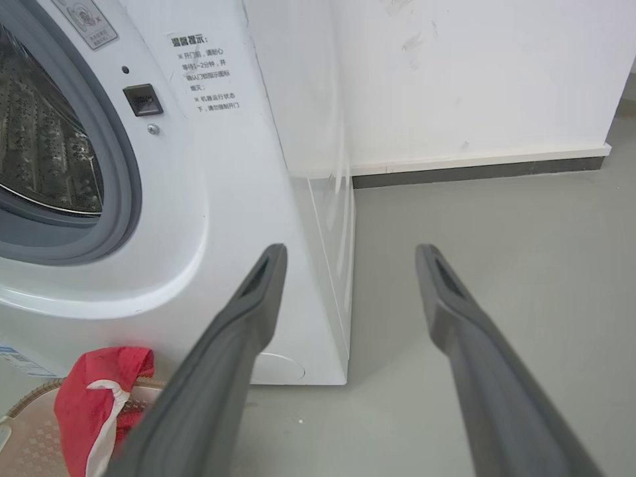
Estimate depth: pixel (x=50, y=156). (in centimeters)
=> 63.6
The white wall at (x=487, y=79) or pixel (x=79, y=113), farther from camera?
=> white wall at (x=487, y=79)
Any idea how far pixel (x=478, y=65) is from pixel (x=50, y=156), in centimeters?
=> 89.8
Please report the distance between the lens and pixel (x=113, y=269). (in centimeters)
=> 40.5
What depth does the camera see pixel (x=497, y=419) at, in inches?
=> 2.4
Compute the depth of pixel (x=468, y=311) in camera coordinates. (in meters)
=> 0.081
